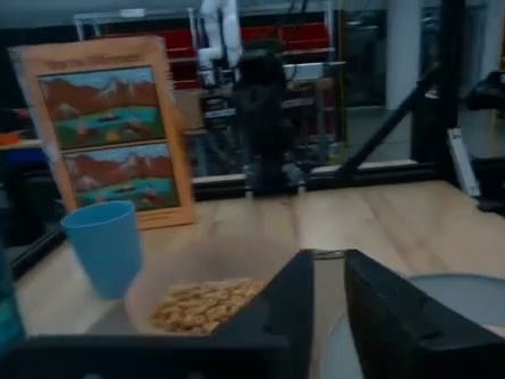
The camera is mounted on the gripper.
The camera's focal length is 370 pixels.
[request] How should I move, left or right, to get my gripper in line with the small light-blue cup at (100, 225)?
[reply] left
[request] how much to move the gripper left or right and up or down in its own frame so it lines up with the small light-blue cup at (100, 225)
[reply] left 23.3 centimetres, then down 10.2 centimetres
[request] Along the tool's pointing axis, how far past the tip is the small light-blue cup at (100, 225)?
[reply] about 27.1 centimetres
